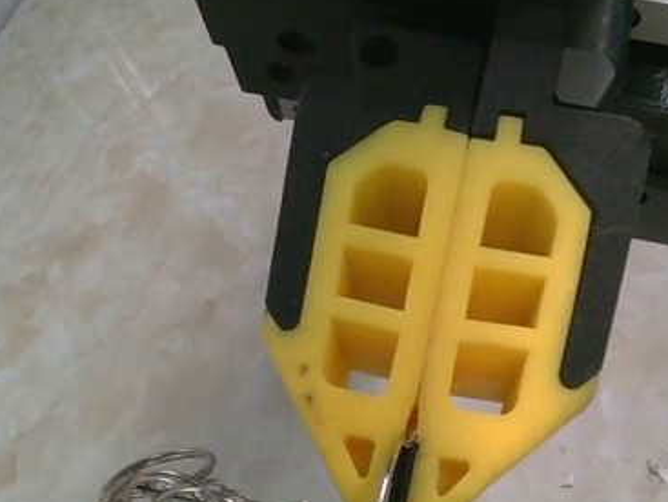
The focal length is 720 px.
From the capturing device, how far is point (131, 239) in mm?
497

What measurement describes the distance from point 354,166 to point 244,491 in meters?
0.280

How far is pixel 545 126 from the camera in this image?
10.6 centimetres

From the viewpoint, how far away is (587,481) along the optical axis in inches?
11.79

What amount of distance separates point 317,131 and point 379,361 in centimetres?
3.7

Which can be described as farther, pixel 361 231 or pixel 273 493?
pixel 273 493

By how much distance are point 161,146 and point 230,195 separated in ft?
0.300

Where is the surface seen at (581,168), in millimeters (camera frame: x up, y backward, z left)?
(12, -104, -37)

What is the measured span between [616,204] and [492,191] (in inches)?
0.72

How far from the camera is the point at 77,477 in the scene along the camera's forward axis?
39.2 cm

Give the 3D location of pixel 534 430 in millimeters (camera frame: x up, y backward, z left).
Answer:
(-26, -102, -30)

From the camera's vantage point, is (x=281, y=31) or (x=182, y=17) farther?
(x=182, y=17)

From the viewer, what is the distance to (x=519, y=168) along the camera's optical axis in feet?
0.347

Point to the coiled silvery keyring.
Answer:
[164, 501]

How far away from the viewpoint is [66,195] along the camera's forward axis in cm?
55.0

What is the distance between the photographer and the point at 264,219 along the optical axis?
0.468 m

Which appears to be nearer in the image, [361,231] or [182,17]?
[361,231]

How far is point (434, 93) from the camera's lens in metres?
0.112
